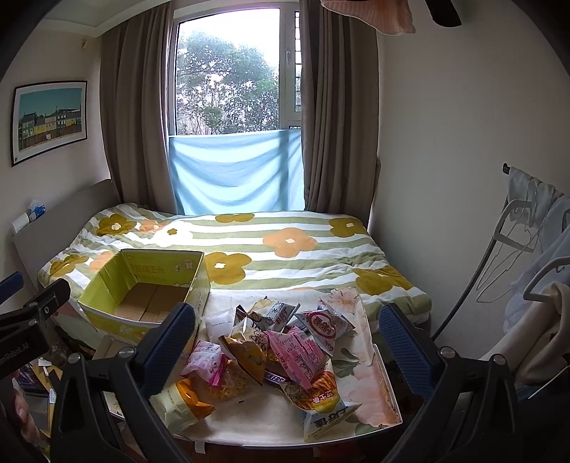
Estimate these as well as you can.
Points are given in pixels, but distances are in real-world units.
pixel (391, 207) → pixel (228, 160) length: 1223 mm
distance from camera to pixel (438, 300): 765 mm
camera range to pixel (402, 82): 850 mm
